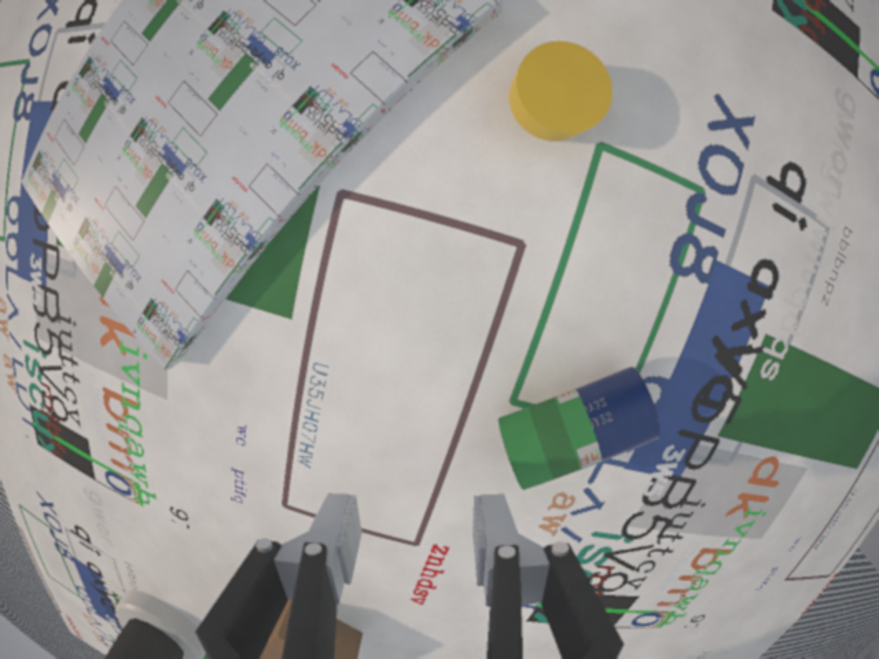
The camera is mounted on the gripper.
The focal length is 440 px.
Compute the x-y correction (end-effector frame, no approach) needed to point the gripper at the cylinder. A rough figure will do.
0.05 metres right and 0.14 metres up to line up with the cylinder.
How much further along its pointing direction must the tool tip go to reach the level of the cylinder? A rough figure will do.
0.03 metres ahead.
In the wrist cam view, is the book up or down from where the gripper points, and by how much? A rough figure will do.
A correction of 0.13 metres up.
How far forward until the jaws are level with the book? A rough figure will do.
Roughly 0.05 metres.
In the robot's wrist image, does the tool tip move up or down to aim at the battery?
Up, toward the battery.
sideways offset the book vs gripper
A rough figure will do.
For the book: 0.08 metres left.
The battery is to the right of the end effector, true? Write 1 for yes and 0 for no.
1
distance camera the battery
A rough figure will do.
The battery sits about 0.16 metres away.
